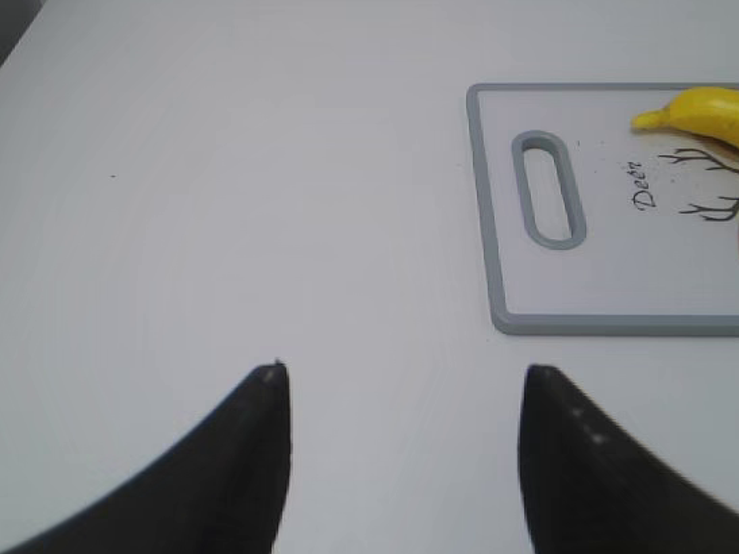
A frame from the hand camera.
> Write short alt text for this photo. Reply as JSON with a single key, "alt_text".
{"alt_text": "Gripper fingers above a white surface, with a grey-edged board marked 'Deer' and a yellow banana-like object at the right."}
> What depth does the camera see the point at (x=100, y=200) at in centimeters? Leave out the unit.
46.5
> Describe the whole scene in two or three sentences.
A plain white surface fills most of the view, with two dark, blurry gripper fingers reaching in from the bottom. At the right is a light board with a grey border and a handle-shaped slot, partly cut off by the edge of the photo. A yellow banana-like object lies on it, near the word "Deer" and some black branching lines that look like antlers.
> Along the optical axis, what's the offset from the board @ (x=605, y=301) to the point at (x=0, y=58) in centimeters? Leave out the unit.
25.1
> What is the depth value of the point at (x=396, y=447) in centimeters? Leave out the unit.
35.4
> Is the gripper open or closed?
The gripper is open, with a clear gap between its two dark fingers.
